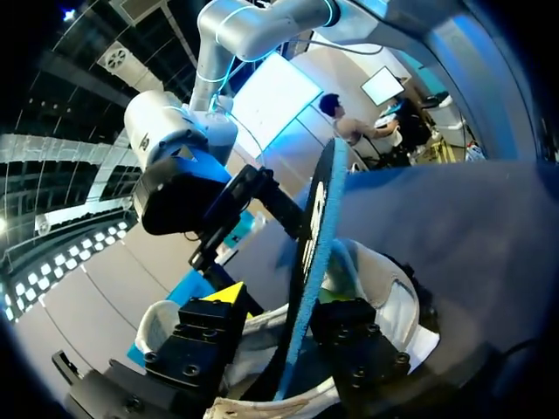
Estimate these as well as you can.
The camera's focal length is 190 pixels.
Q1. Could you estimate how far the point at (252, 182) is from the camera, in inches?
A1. about 6.1 inches

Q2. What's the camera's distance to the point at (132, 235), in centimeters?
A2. about 199.8 centimeters

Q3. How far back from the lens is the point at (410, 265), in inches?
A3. about 6.3 inches

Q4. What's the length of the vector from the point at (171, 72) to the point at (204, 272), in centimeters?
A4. about 515.8 centimeters

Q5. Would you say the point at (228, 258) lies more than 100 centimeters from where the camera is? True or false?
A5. true

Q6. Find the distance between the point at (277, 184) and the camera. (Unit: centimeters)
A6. about 16.2 centimeters

